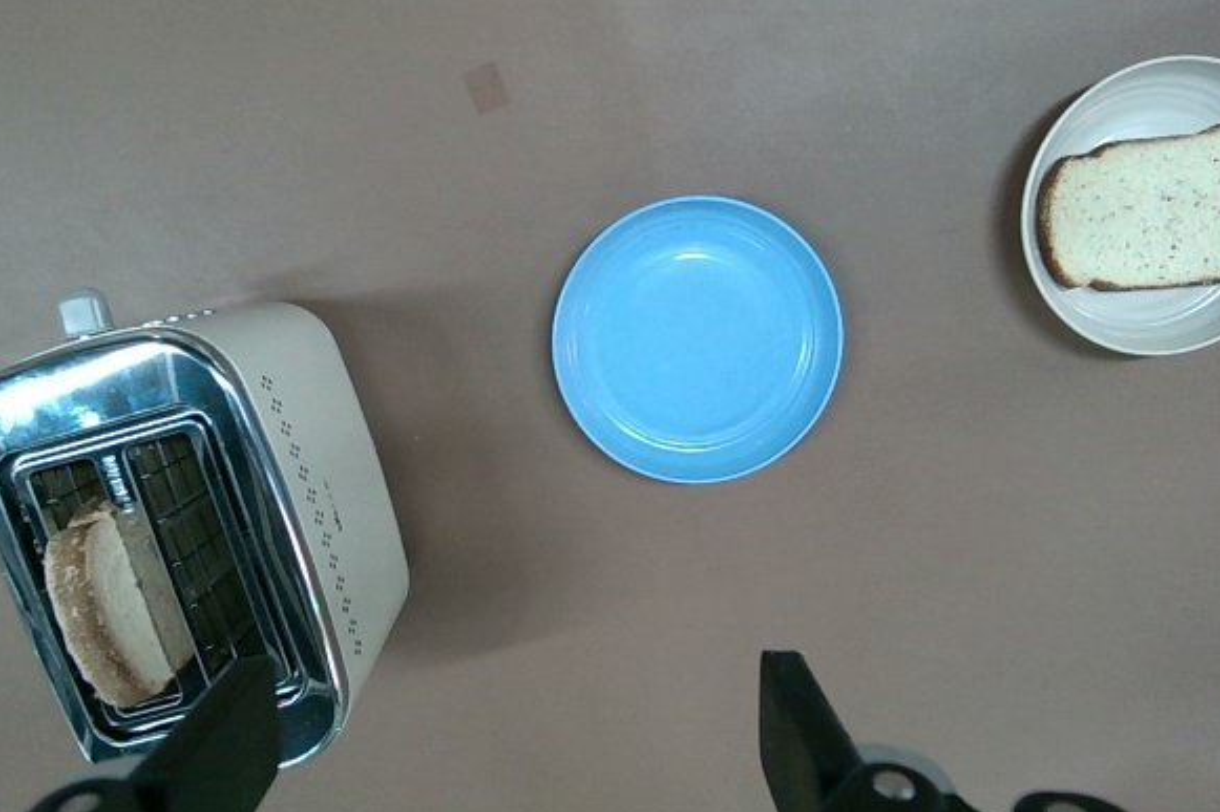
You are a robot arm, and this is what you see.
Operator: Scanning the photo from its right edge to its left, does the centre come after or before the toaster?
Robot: Before.
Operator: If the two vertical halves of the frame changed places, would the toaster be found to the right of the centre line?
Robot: Yes.
